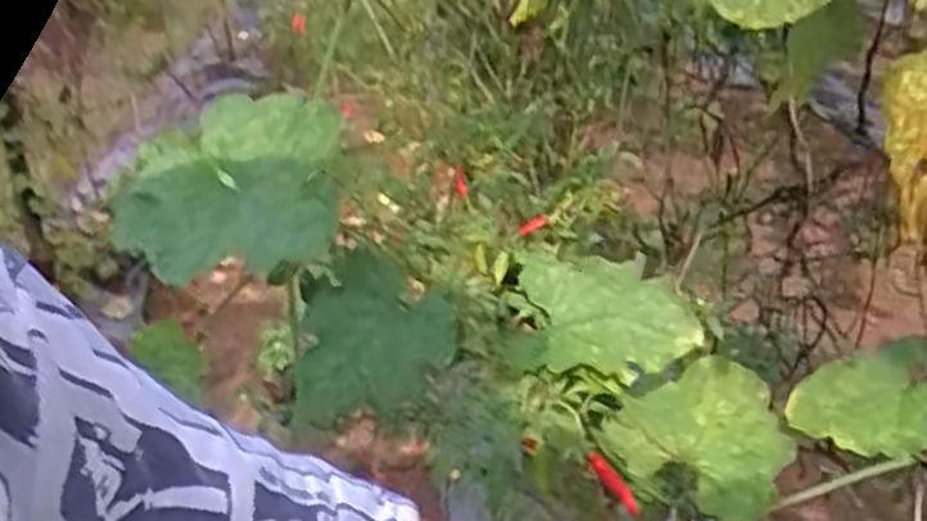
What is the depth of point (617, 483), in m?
0.496
